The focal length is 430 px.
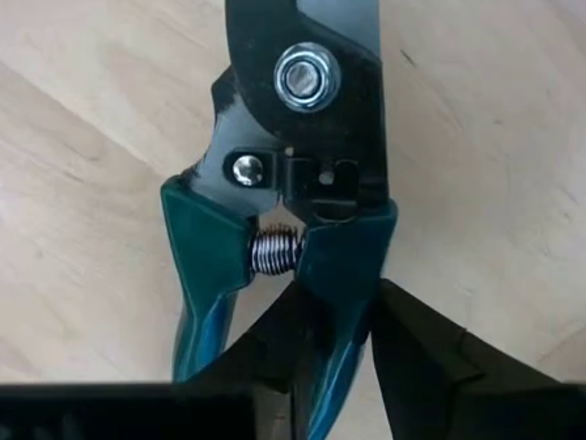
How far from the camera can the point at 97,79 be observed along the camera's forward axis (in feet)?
0.393

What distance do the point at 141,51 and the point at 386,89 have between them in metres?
0.066

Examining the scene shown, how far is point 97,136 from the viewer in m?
0.126

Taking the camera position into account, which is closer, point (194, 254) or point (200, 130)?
point (194, 254)

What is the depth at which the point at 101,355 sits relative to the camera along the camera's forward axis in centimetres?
16.2

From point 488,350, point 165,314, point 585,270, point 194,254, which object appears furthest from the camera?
point 165,314

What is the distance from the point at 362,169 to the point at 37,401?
6.6 centimetres

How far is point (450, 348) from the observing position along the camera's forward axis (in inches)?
2.63

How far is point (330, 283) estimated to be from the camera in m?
0.093

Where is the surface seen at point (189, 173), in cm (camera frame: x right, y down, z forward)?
(-2.3, -1.0, 9.3)

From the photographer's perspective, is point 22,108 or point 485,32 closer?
point 485,32

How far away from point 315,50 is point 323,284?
0.048 meters

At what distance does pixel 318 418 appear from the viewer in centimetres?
10.0

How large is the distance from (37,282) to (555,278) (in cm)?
17.1

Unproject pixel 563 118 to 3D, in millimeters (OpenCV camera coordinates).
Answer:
(68, -25, 105)

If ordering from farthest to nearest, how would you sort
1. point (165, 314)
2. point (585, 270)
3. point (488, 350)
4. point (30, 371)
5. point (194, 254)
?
1. point (30, 371)
2. point (165, 314)
3. point (585, 270)
4. point (194, 254)
5. point (488, 350)

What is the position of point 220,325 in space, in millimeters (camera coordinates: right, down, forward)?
(-18, 26, 103)

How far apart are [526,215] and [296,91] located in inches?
3.01

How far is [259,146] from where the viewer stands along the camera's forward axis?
8.6cm

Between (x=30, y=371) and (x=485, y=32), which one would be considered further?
(x=30, y=371)

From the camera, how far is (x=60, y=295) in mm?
153

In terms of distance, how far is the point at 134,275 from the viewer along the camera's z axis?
5.70 inches
